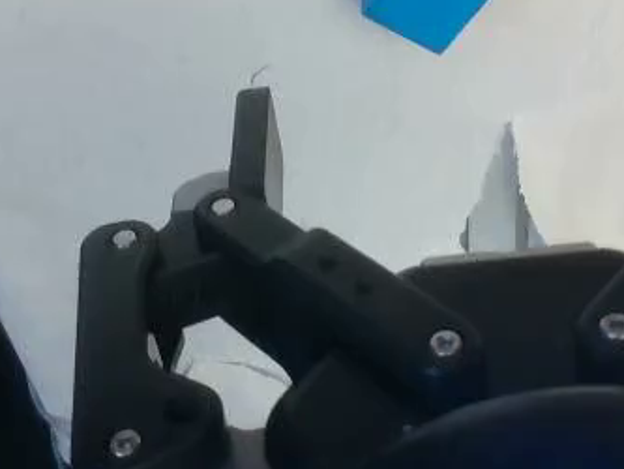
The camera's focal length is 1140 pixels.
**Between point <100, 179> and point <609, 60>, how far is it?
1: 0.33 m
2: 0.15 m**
1

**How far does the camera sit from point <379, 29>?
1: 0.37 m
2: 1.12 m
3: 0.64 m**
3

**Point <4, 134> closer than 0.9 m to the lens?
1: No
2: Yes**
2

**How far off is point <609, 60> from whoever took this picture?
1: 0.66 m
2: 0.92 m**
1

